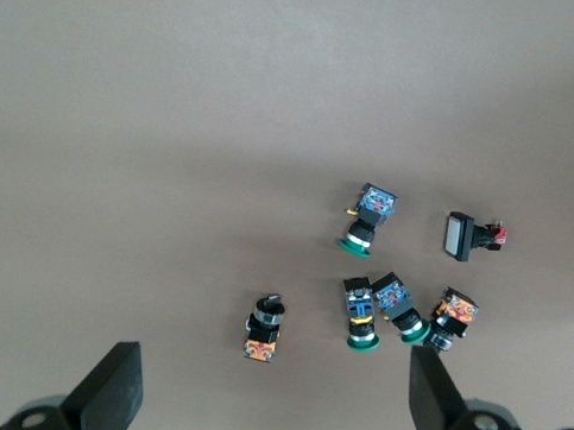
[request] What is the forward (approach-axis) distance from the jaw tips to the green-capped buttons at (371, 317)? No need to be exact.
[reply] 34 centimetres.
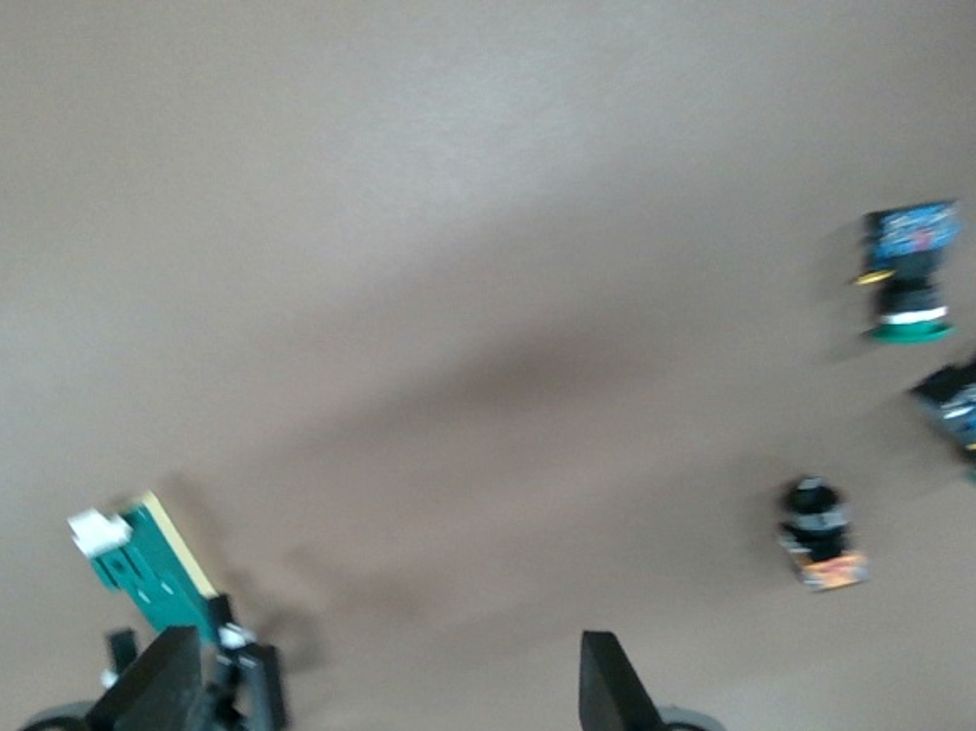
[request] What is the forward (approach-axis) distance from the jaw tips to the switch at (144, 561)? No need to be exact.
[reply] 29 centimetres.
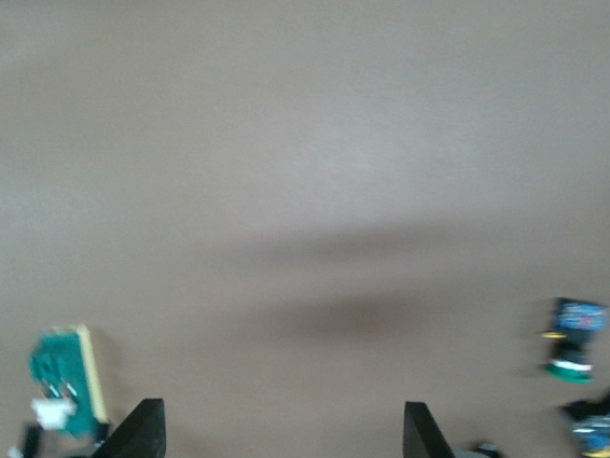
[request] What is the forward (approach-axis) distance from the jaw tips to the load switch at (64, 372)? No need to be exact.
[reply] 27 centimetres.
